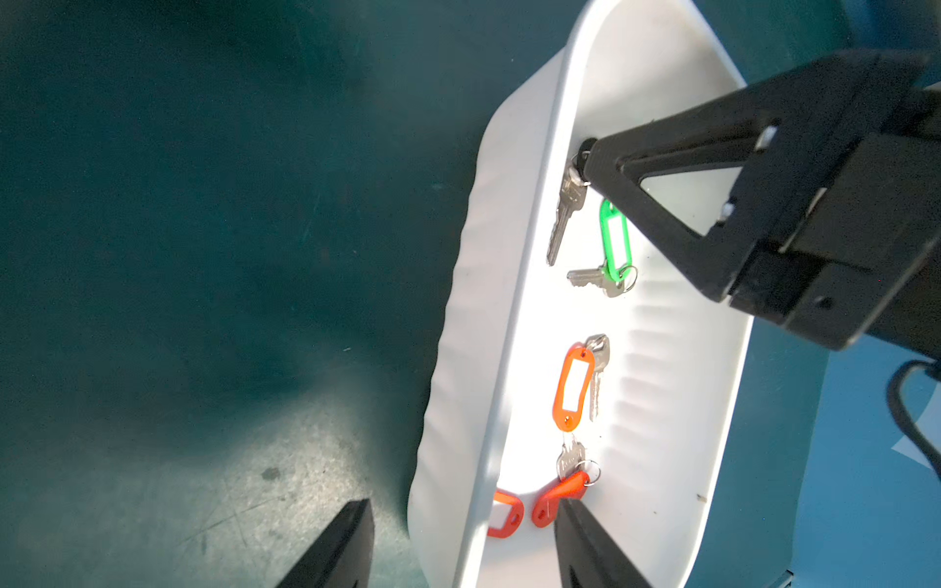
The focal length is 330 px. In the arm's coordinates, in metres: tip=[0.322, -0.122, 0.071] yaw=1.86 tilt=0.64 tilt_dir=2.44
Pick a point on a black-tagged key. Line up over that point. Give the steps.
Black-tagged key: pixel (565, 213)
Where the gripper would land: (465, 499)
Gap right in the image ≈ 0.090 m
Gap up in the image ≈ 0.087 m
Image right, in the arm's axes = (cos(yaw), sin(yaw)) = (cos(1.86), sin(1.86)) = (-0.285, 0.958)
Image up, in the arm's axes = (-sin(yaw), cos(yaw)) = (-0.958, -0.285)
Move = gap right * image right + gap up * image up = 0.090 * (-0.285, 0.958) + 0.087 * (-0.958, -0.285) = (-0.109, 0.061) m
New position = tip + move = (0.322, -0.122) + (-0.109, 0.061) = (0.213, -0.061) m
Length of the move = sqrt((-0.109)^2 + 0.061^2) = 0.125 m
Lined up before the move (within 0.02 m)? 0.125 >= 0.02, so no
